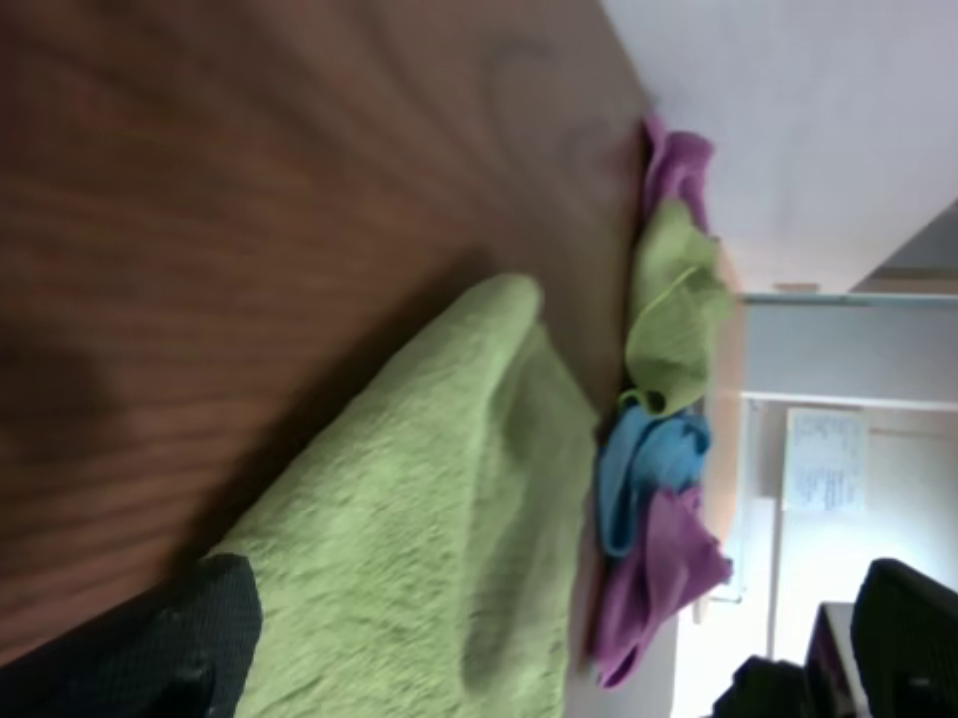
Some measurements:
Vertically in the frame, which direction is the blue cloth at (653, 451) from the green cloth at (679, 296): down or up?
=> down
Quick check: is the blue cloth at (653, 451) to the left of the end effector?
=> No
Which way should the gripper move sideways to line up with the green cloth at (679, 296), left or right?
=> right
